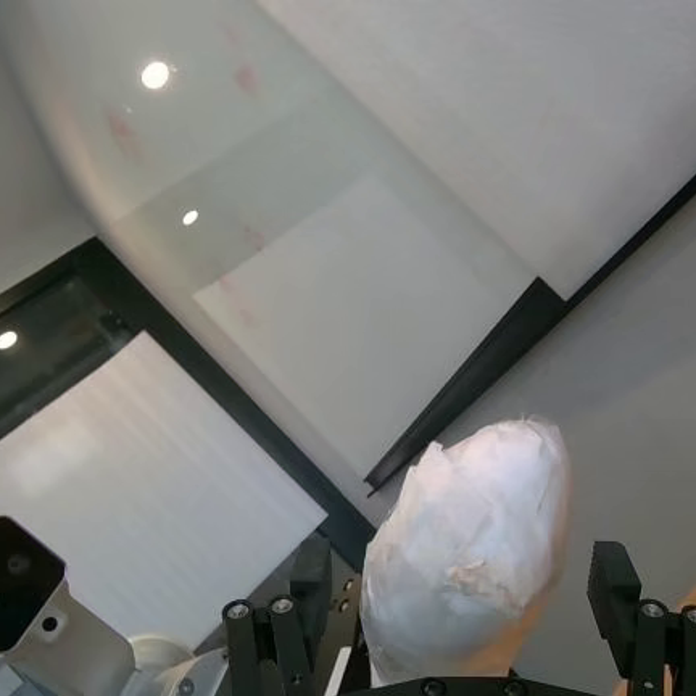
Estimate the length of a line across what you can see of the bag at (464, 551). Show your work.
Real size ~ 4.5 cm
Endpoints: (366, 559), (565, 543)
Apparent size = sqrt((565 - 366)**2 + (559 - 543)**2) = 200 px
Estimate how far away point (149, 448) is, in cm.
224.7
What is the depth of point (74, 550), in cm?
211.2
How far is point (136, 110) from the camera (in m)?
1.278
